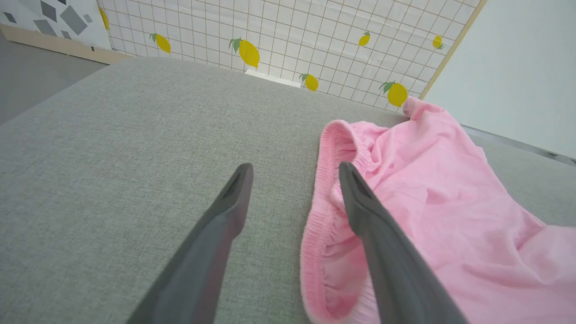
the spot at pixel x=217, y=34 camera distance: 0.79 m
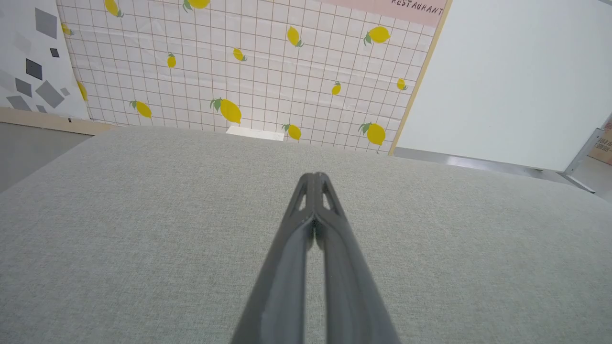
the spot at pixel x=272, y=153 camera distance: 0.39 m
